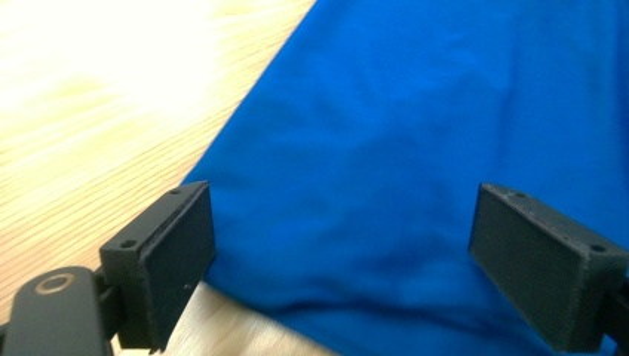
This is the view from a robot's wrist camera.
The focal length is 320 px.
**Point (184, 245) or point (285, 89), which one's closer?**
Of point (285, 89) and point (184, 245), the camera is closer to point (184, 245).

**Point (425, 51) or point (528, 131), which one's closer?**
Of point (528, 131) and point (425, 51), the camera is closer to point (528, 131).

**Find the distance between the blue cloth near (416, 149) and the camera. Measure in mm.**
The blue cloth near (416, 149) has a depth from the camera of 132 mm.

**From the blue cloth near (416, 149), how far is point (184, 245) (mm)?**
The segment joining the blue cloth near (416, 149) and point (184, 245) has a length of 96 mm.

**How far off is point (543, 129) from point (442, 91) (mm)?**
Taking depth into account, point (442, 91) and point (543, 129) are 45 mm apart.

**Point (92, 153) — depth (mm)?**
From the viewpoint of this photo, point (92, 153) is 133 mm away.

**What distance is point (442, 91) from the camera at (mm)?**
Relative to the camera, point (442, 91) sits at a depth of 149 mm.

